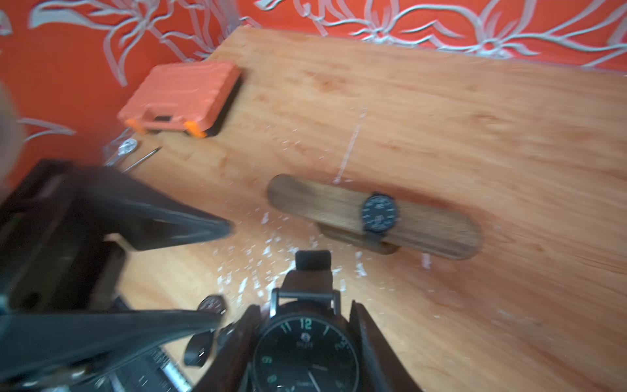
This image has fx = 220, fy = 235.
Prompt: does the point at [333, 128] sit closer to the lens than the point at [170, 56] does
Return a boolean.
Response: True

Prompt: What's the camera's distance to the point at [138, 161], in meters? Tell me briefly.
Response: Looks like 0.539 m.

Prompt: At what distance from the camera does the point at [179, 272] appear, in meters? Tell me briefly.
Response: Approximately 0.384 m.

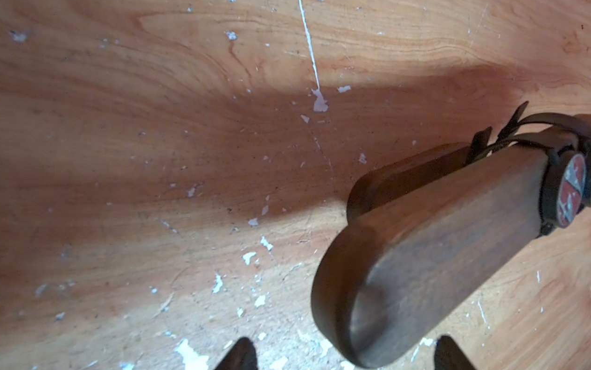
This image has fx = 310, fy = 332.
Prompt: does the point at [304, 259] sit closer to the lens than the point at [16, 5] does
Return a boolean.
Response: False

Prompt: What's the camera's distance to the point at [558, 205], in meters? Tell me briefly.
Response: Looks like 0.144 m.

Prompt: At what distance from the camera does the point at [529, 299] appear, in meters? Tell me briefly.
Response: Approximately 0.291 m.

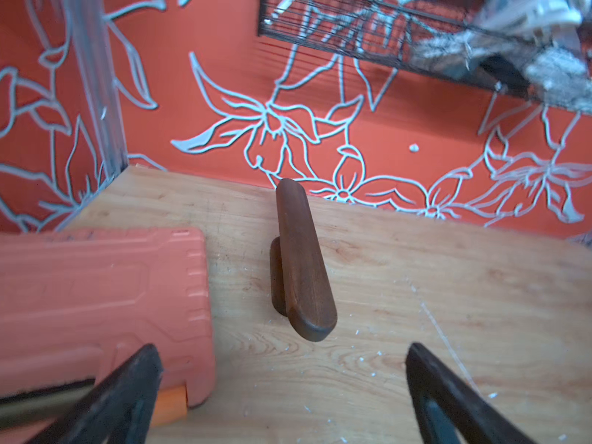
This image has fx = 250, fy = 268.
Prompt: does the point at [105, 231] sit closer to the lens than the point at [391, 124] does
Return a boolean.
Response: True

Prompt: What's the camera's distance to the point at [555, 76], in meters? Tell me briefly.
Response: Looks like 0.319 m.

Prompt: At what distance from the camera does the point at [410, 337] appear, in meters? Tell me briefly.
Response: Approximately 0.342 m.

